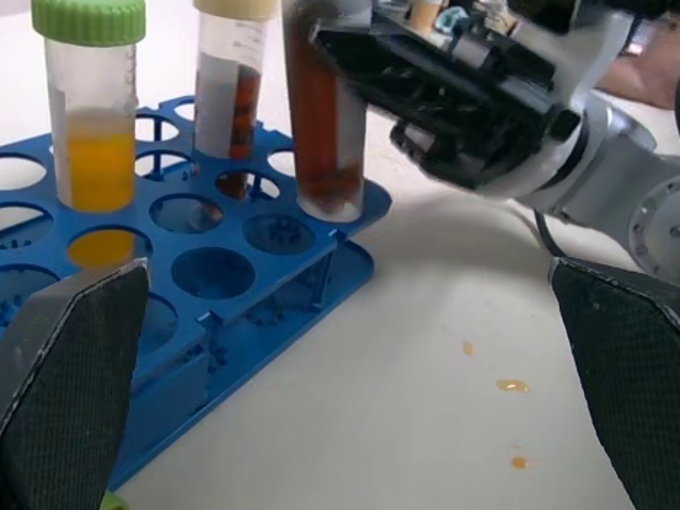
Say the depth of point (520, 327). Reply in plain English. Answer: Maybe 26.9 cm.
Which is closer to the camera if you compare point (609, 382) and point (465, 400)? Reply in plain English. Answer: Going with point (609, 382).
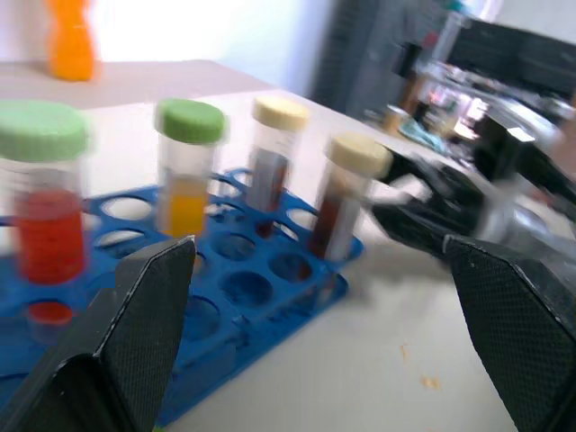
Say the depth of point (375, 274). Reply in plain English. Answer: Maybe 29.7 cm.
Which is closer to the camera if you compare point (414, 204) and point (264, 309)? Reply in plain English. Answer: Going with point (264, 309).
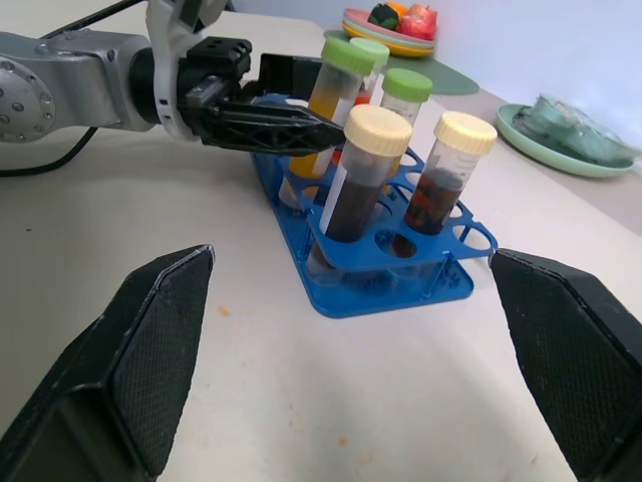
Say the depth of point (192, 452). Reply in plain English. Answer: Maybe 17.0 cm.
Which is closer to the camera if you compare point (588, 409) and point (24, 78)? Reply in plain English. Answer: Going with point (588, 409).
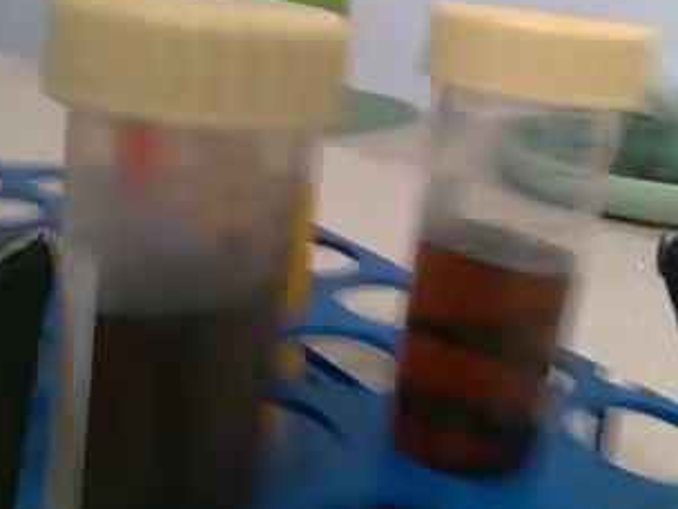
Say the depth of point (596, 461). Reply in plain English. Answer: Maybe 15.4 cm.
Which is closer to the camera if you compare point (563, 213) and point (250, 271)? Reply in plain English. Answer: Going with point (250, 271).
